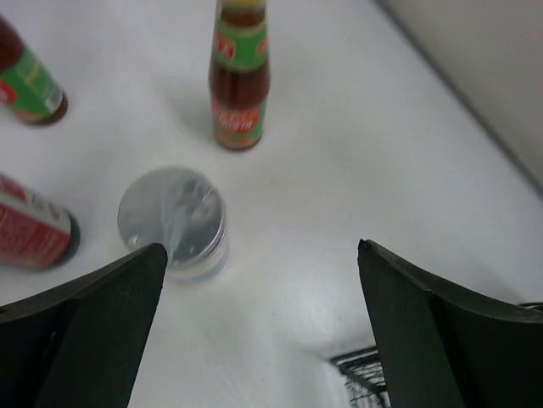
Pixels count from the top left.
> How far should the end effector advance along its axis to be level with the red bottle seen at <30, 93>?
Around 189 millimetres
> The red bottle seen at <30, 93>, left of the hand or right of it?
Left
